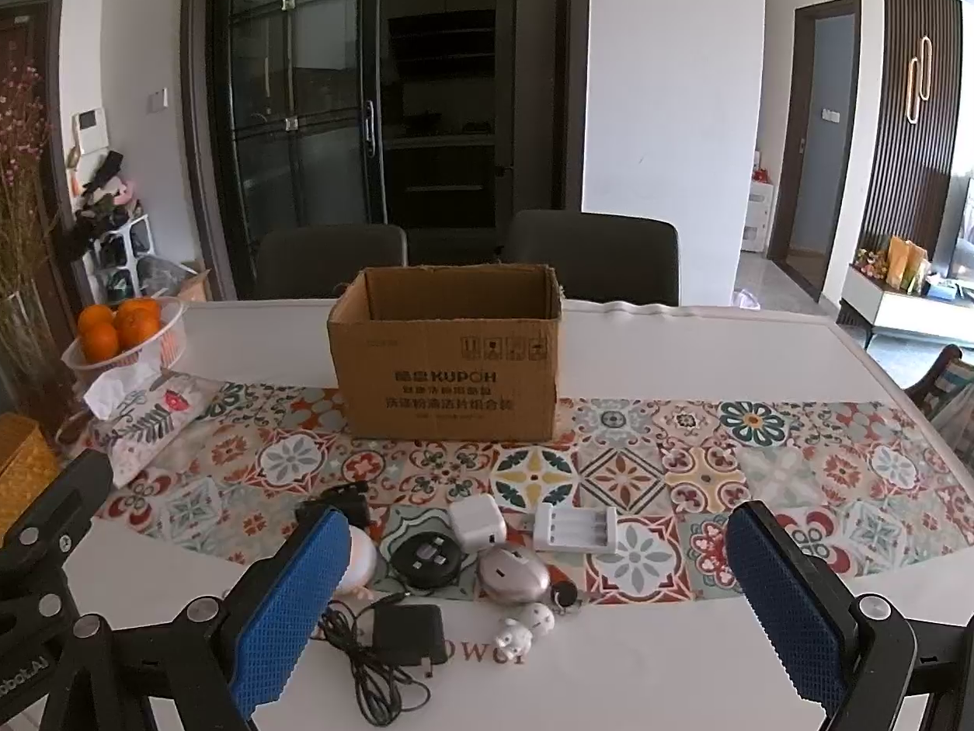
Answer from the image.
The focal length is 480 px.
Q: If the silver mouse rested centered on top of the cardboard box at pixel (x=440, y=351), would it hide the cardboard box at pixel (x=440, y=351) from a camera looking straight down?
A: No.
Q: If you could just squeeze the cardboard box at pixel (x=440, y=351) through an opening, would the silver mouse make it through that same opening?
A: Yes.
